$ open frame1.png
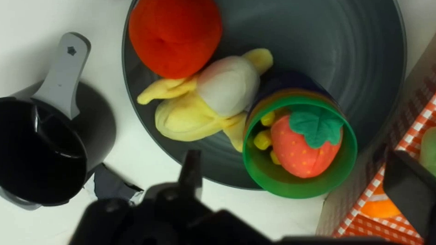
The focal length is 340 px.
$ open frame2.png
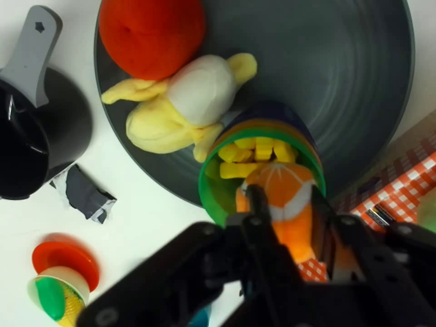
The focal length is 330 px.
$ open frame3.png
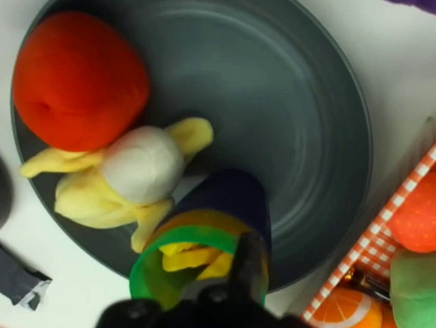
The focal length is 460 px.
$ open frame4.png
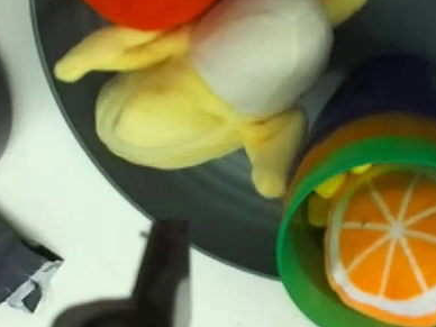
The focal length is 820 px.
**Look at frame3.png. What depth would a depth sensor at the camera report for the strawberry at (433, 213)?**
Approx. 28.0 centimeters.

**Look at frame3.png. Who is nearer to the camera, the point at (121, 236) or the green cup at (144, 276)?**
The green cup at (144, 276).

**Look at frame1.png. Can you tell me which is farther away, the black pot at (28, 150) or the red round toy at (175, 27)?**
The black pot.

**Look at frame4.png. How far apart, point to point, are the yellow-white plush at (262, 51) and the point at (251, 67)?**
Approx. 0.7 centimeters.

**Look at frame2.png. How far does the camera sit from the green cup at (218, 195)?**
Approx. 23.2 centimeters.

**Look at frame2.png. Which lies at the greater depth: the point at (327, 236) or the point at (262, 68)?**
The point at (262, 68).

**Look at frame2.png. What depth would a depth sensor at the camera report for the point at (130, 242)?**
Approx. 41.7 centimeters.

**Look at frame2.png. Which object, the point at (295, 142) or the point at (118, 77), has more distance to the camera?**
The point at (118, 77).

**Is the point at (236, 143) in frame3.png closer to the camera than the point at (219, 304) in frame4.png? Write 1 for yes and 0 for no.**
1

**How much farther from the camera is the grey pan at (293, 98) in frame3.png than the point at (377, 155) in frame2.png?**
5.7 centimeters.

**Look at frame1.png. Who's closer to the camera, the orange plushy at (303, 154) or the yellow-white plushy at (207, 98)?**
The orange plushy.

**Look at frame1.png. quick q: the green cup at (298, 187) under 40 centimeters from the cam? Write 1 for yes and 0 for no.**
1

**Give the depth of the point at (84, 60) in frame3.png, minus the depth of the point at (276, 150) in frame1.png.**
4.4 centimeters.

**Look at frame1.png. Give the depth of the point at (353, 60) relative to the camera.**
Approx. 31.2 centimeters.

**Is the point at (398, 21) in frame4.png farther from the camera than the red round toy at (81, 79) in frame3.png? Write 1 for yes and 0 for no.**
1

